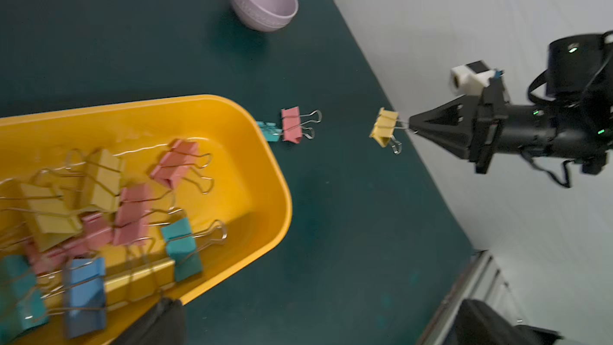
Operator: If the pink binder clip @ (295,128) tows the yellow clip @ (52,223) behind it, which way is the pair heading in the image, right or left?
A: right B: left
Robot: A
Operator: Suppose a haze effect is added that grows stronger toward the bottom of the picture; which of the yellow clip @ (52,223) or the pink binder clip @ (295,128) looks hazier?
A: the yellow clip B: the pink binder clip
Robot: A
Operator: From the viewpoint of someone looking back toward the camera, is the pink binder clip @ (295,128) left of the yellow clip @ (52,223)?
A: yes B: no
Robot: A
